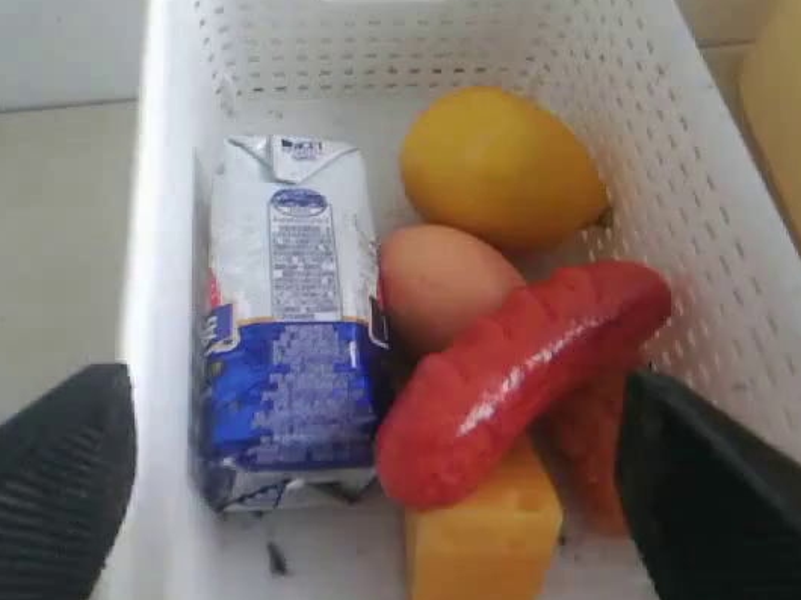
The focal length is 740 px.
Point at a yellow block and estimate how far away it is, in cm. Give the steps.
Location: (482, 544)
Edge pixels: (405, 528), (561, 528)
Size in pixels = 561 - 405 = 156 px
Real size: about 3.6 cm
Distance from the camera = focal length * real size / size in pixels = 740 * 3.6 / 156 = 17.1 cm
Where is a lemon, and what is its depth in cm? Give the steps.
Location: (497, 167)
Edge pixels: (408, 134), (607, 208)
Size in pixels = sqrt((607 - 408)^2 + (208 - 134)^2) = 212 px
Real size: about 6.8 cm
Distance from the camera = focal length * real size / size in pixels = 740 * 6.8 / 212 = 23.7 cm
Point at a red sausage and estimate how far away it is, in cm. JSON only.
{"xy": [523, 378], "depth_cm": 17.4}
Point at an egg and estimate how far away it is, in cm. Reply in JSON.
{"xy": [442, 283], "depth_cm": 21.4}
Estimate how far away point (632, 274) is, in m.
0.199
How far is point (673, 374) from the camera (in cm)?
20.7
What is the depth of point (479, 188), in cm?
22.4
